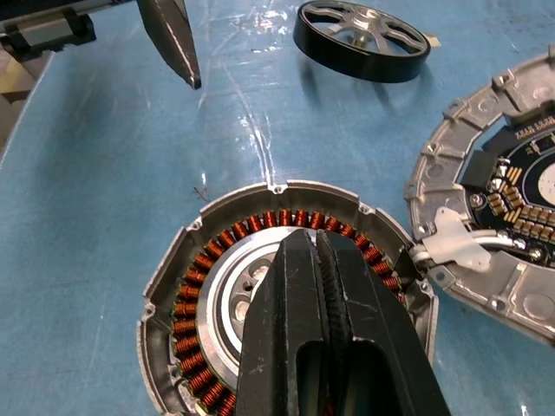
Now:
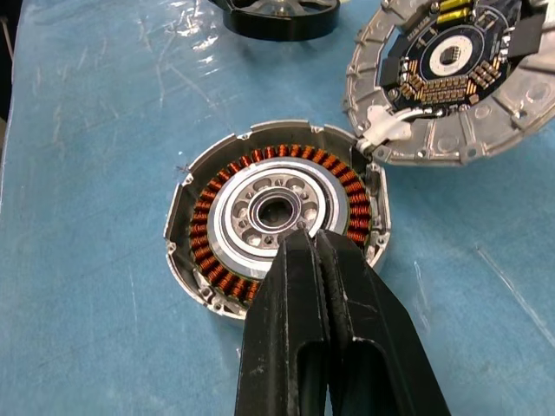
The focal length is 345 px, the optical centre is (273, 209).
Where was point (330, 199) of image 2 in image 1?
hidden
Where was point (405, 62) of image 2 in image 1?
[503, 165]
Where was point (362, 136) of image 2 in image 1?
[421, 242]
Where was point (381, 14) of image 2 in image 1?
[489, 92]
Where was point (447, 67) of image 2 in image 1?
out of view
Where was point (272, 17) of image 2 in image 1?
[348, 47]
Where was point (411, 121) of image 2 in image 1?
[493, 251]
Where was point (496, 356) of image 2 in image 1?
out of view
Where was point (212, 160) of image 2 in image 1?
[231, 207]
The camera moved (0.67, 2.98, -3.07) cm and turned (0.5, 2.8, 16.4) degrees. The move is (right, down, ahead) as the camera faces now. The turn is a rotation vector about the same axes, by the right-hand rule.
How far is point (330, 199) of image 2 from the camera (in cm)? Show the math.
In image 1: hidden, so can't triangulate
Estimated depth ≈ 14.2 cm
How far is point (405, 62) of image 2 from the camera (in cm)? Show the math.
In image 1: (503, 165)
Lens distortion: small
Corrected for the turn = (503, 165) rotated by (-0.5, -2.8, -16.4) degrees = (459, 110)
Parallax in x = 459 - 405 = 54 px
Pixels from centre = 459 - 273 = 186 px
Depth = (focal length × move right - pixels from centre × move ahead) / parallax = (345 × 0.67 - 186 × (-3.07)) / 54 = (231.15 - (-571.02)) / 54 = 802.17 / 54 = 14.9 cm
